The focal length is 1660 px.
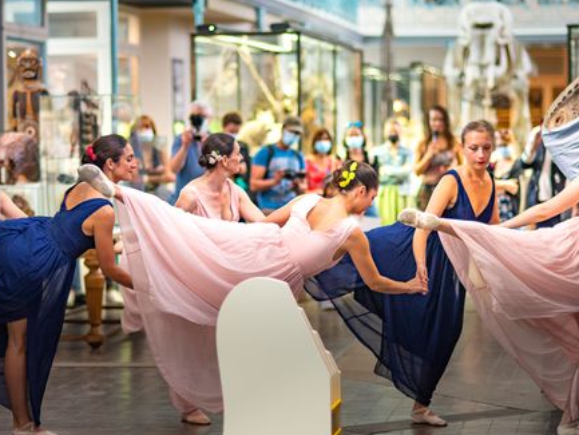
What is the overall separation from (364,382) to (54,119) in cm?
614

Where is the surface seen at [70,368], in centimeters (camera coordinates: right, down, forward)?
(-161, 111, 1219)

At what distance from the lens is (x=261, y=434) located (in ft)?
21.8

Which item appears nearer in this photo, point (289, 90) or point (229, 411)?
point (229, 411)

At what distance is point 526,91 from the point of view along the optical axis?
29.8 m

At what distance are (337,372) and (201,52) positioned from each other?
13851 mm

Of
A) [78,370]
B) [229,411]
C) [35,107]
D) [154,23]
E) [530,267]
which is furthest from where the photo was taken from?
[154,23]

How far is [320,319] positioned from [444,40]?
95.0 feet

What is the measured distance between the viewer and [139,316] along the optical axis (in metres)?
9.24

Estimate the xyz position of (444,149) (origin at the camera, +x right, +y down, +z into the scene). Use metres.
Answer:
(1.58, -0.69, 16.95)

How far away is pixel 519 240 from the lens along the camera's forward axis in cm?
898

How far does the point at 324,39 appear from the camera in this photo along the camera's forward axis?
74.8 ft

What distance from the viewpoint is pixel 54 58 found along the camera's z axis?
2432 cm

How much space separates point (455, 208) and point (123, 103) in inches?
313

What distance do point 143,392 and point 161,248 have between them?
95.6 inches

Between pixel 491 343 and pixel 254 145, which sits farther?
pixel 254 145

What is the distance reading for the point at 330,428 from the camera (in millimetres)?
6554

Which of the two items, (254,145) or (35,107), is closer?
(35,107)

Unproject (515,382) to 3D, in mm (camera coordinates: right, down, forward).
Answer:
(1520, 1106, 11224)

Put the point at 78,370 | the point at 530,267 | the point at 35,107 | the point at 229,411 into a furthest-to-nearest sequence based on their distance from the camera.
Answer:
1. the point at 35,107
2. the point at 78,370
3. the point at 530,267
4. the point at 229,411

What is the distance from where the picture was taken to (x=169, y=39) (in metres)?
26.0

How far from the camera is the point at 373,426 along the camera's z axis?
9548mm

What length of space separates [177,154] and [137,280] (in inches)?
286
